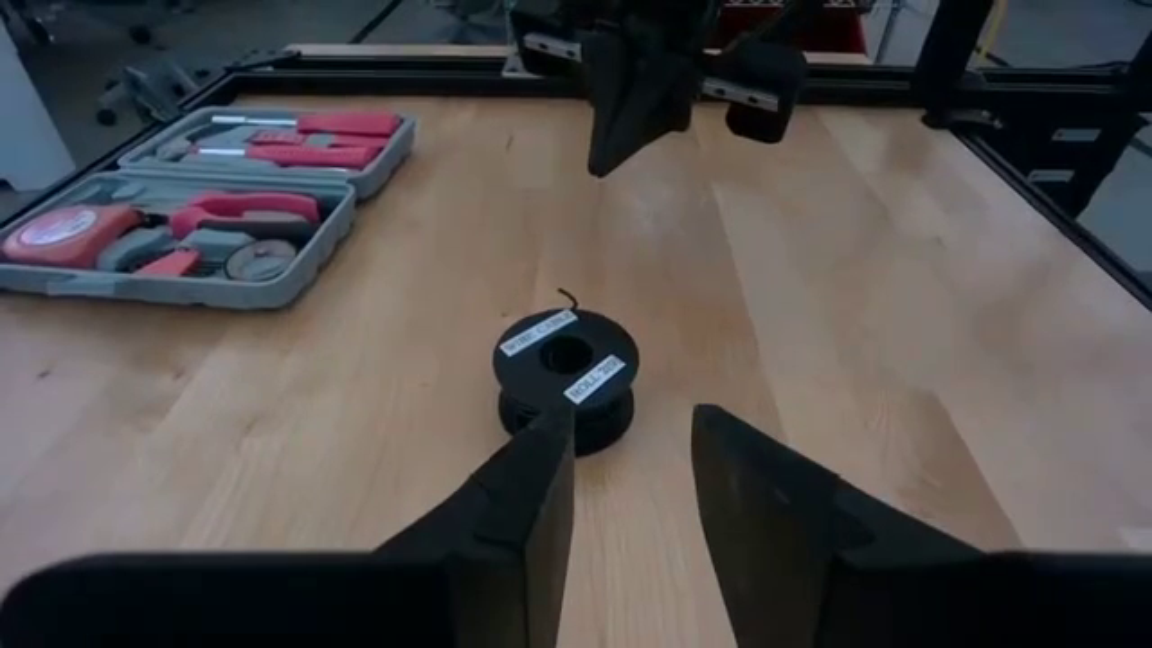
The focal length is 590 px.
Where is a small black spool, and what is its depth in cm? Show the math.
Pixel: (537, 371)
Edges: (499, 381), (630, 381)
Size in pixels = 630 - 499 = 131 px
Real size ~ 5.9 cm
Depth = focal length * real size / size in pixels = 590 * 5.9 / 131 = 26.6 cm
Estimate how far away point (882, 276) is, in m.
0.38
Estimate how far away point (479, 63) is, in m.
0.63
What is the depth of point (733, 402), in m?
0.30
